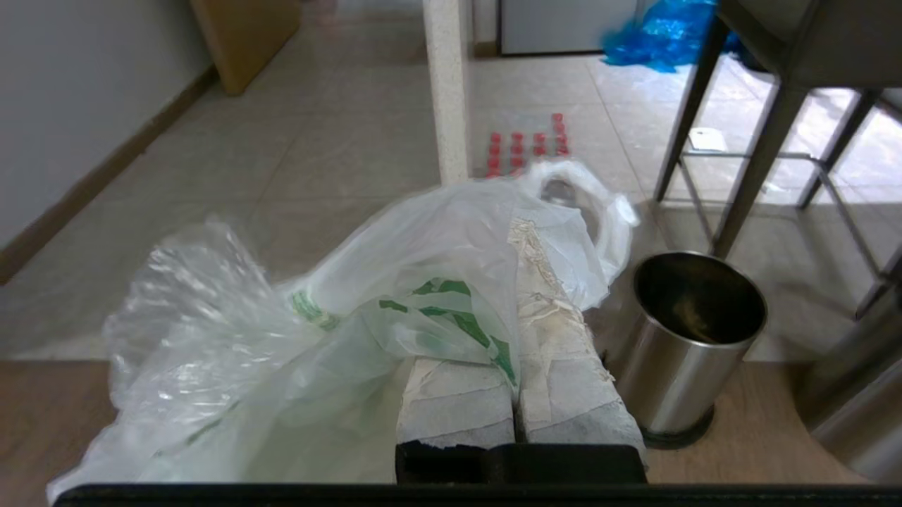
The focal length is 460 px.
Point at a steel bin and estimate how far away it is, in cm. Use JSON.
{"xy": [676, 365], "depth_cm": 68.1}
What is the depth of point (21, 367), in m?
1.04
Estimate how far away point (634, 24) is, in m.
2.14
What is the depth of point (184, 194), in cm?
153.0
